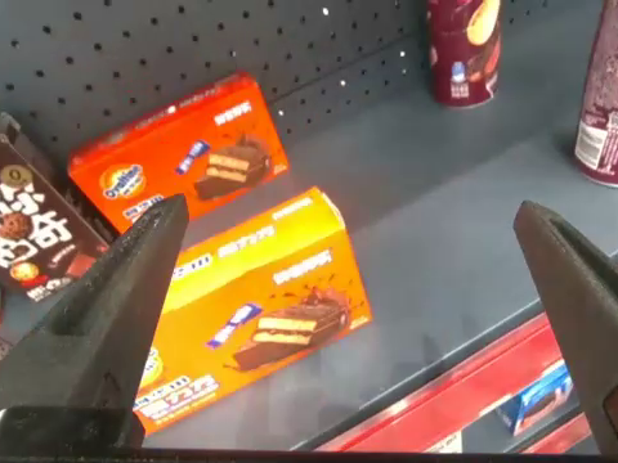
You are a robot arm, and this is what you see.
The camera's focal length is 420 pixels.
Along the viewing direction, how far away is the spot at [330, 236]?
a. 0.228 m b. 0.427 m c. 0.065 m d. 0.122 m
a
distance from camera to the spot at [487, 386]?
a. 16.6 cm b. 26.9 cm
b
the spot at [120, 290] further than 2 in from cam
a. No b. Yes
b
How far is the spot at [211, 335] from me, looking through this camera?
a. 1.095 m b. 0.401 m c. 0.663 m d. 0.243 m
d
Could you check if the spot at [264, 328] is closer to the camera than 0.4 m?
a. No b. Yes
b
